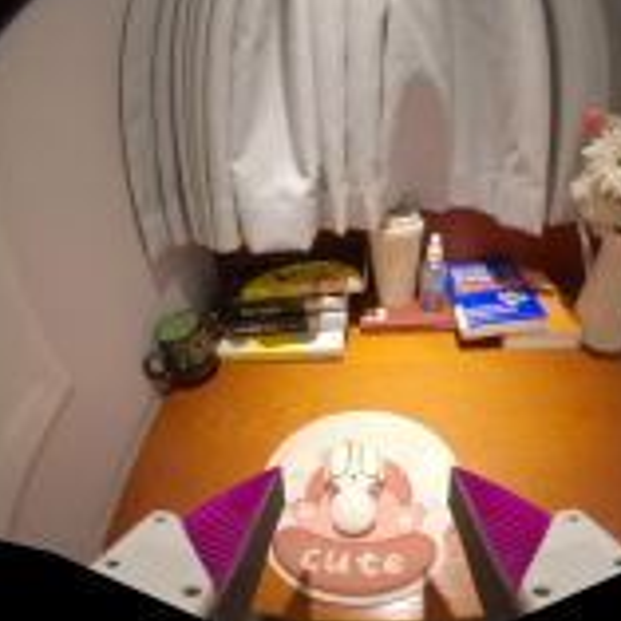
### Find the round pale mouse mat. Give the pixel, then the depth in centimeters.
(357, 441), 40.1 cm

### Checking: how far is the wooden desk located at (551, 433) from pixel (251, 156)? Tell me briefly.
I get 52.6 cm.

### At which pixel can you see a dark cup, and how far away, in centimeters?
(183, 346), 49.5 cm

### Depth of pixel (444, 140) from the viewer? Tell me briefly.
Roughly 45.3 cm from the viewpoint.

